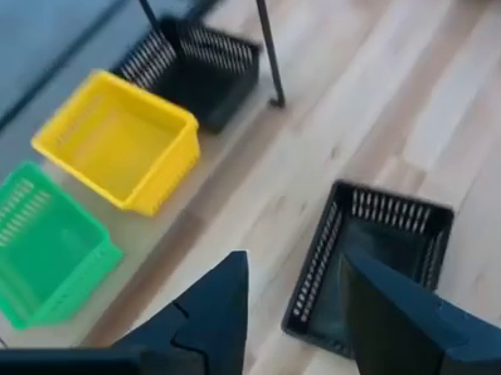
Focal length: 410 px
the yellow basket at (117,136) horizontal side vs hand - left
remaining stroke from the fingertips to the green basket at (39,254) - 301mm
axial distance tip to the yellow basket at (117,136) - 380mm
